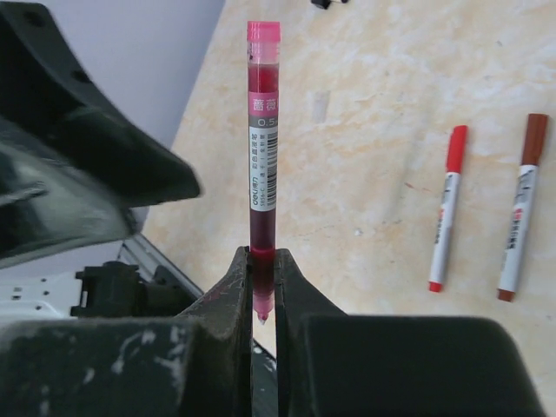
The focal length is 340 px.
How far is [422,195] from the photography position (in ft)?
1.002

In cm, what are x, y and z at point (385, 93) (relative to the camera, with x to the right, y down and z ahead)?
(11.5, -12.6, 36.3)

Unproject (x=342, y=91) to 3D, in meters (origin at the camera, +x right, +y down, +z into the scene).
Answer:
(0.078, -0.144, 0.408)

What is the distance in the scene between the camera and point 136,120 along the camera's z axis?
2.369 ft

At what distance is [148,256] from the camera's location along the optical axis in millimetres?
671

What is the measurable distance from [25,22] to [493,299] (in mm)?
324

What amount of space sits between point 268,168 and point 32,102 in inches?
4.90

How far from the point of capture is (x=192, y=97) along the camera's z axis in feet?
2.335

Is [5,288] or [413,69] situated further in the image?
[5,288]

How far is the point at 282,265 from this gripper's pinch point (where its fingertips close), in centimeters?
2.3

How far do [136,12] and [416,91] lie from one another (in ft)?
1.996

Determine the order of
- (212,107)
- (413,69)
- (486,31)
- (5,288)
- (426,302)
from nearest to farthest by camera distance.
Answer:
(426,302)
(486,31)
(413,69)
(5,288)
(212,107)

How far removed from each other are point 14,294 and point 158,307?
6.85 inches

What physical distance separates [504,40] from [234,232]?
0.371 meters

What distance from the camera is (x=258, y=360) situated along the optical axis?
1.295 feet

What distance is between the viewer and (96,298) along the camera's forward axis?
431mm

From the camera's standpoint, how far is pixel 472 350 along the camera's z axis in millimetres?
33

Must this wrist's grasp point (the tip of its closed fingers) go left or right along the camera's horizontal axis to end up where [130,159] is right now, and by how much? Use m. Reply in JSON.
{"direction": "left", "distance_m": 0.064}

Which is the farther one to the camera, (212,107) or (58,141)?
(212,107)

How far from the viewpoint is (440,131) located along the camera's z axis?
308 millimetres

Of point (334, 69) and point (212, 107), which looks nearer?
point (334, 69)

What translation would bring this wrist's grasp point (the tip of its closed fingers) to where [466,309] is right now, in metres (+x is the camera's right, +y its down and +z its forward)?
(0.148, 0.055, 0.109)

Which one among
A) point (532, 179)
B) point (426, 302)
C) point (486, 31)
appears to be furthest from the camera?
point (486, 31)

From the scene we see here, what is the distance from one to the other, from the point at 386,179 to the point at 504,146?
10.2 centimetres

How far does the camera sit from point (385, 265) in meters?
0.314

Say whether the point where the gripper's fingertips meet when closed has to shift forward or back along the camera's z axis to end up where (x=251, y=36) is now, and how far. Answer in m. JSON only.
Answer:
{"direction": "back", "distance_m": 0.054}

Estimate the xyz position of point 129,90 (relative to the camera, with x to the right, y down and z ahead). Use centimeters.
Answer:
(-30.8, -25.0, 70.0)
